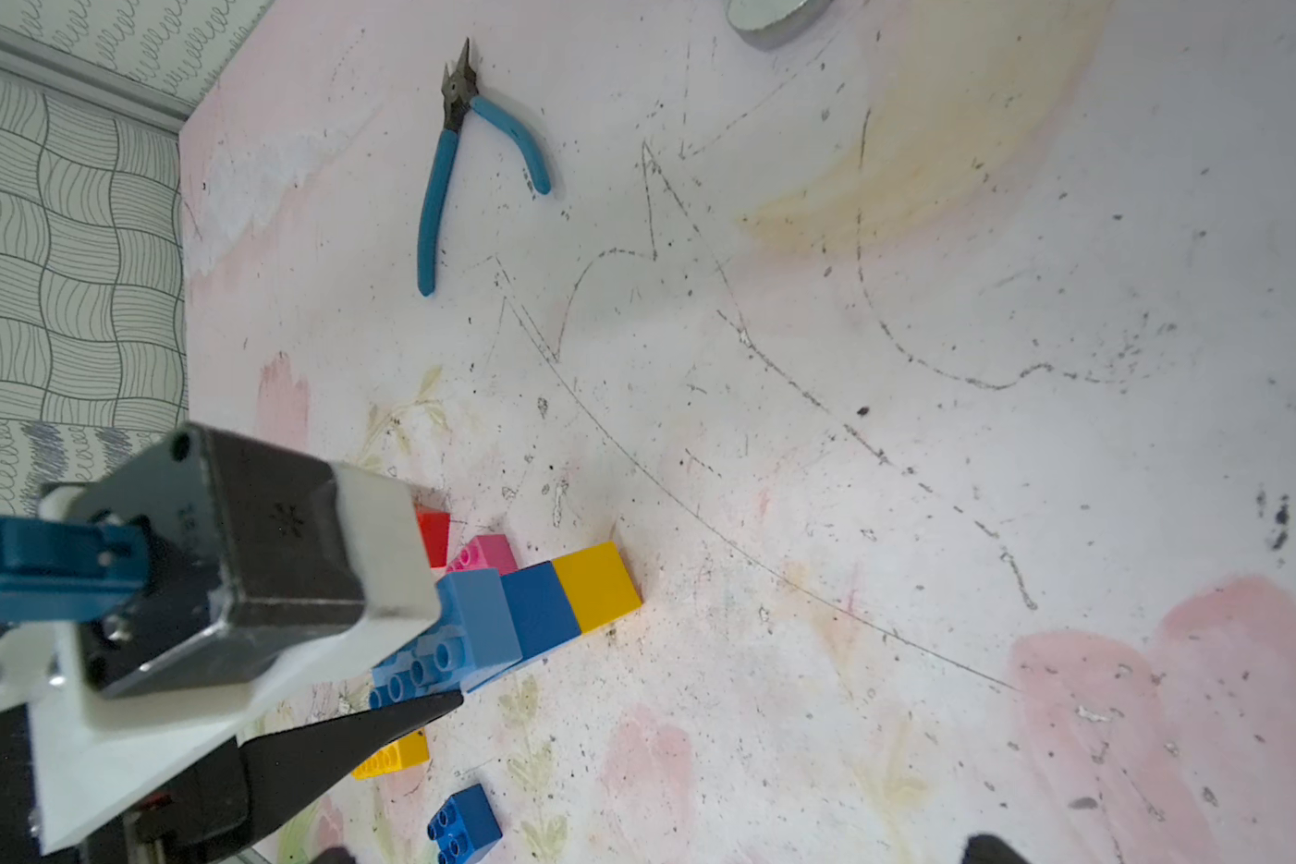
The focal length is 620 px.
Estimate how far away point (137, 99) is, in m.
0.665
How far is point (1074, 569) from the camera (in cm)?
18.0
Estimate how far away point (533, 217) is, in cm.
32.4
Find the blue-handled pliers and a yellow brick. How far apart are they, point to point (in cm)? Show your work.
Blue-handled pliers: pixel (466, 100), depth ≈ 34.4 cm
Yellow brick: pixel (595, 577), depth ≈ 26.8 cm
Gap in the image plane ≈ 25.3 cm
Depth gap = 34.4 − 26.8 = 7.6 cm
Total distance = √(gap in the image plane² + depth gap²) = √(25.3² + 7.6²) = 26.4 cm
